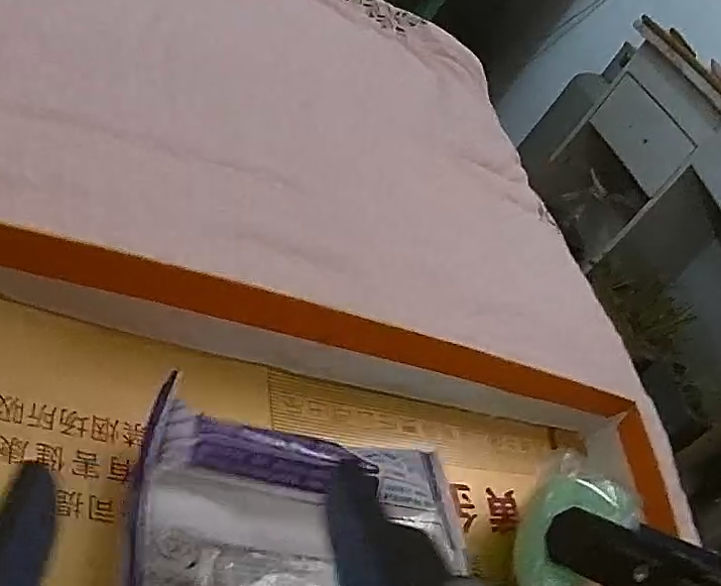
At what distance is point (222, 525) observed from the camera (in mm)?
128

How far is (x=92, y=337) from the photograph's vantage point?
0.162 metres

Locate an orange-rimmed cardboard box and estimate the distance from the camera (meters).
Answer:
[253,305], 0.176 meters

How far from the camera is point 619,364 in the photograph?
396 mm

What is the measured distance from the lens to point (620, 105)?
4.712ft

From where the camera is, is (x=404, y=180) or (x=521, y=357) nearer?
(x=521, y=357)

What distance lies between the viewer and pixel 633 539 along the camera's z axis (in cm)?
16.7

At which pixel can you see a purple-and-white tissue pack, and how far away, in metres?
[263, 557], 0.131 metres

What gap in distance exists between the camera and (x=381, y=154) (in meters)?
0.369

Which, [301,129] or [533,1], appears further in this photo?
[533,1]

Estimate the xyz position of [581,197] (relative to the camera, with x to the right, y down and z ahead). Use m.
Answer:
(0.616, -0.257, 1.612)

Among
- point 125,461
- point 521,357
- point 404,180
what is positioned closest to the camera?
point 125,461

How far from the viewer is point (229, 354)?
18.6 cm

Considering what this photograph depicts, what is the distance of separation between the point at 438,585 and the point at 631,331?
1393mm

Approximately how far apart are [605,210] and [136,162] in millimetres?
1518

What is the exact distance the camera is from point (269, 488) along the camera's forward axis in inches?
5.57

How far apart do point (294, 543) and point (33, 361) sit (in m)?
0.083

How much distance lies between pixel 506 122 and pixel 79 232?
247.3cm

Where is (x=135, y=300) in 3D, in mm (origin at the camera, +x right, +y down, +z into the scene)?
(-62, 2, 163)
